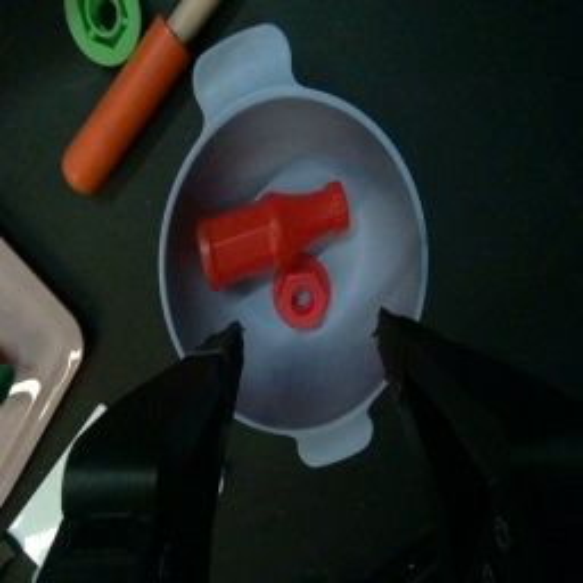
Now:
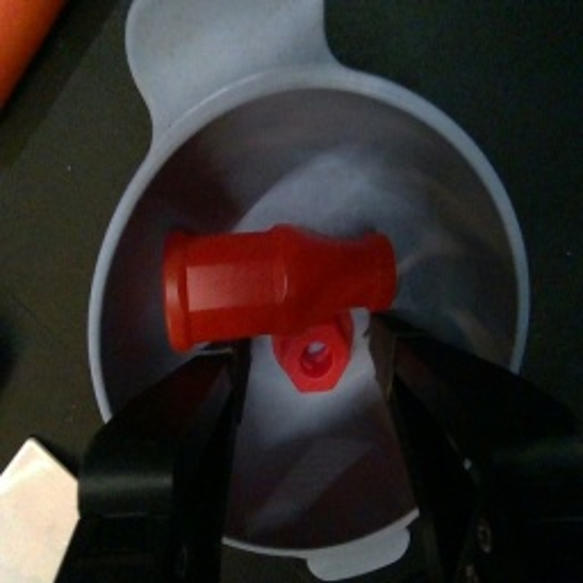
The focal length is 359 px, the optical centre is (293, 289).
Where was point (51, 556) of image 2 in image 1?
hidden
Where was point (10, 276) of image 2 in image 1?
[102, 276]
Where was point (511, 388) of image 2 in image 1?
on the gripper
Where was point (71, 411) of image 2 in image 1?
[132, 382]
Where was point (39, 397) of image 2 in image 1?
[111, 370]
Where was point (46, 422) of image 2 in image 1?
[113, 392]
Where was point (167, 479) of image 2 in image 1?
on the gripper
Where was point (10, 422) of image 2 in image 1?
[88, 391]
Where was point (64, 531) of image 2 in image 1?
hidden
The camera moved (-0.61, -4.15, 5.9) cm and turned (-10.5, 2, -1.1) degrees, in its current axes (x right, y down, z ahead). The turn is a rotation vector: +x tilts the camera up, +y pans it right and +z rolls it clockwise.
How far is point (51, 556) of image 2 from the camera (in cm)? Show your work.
In image 1: hidden, so can't triangulate
Depth by eye ~ 18.8 cm
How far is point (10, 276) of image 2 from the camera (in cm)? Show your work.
In image 1: (102, 276)
Lens distortion: small
Corrected for the turn = (102, 276) rotated by (10.5, -2, 1.1) degrees = (81, 204)
Disparity in y = 204 - 276 = -72 px
Pixels from centre = 204 - 289 = -85 px
Depth = (focal length * move down - pixels from centre * move ahead) / disparity = (359 * (-4.15) - (-85) * 5.9) / (-72) = (-1489.85 - (-501.5)) / (-72) = -988.35 / (-72) = 13.7 cm
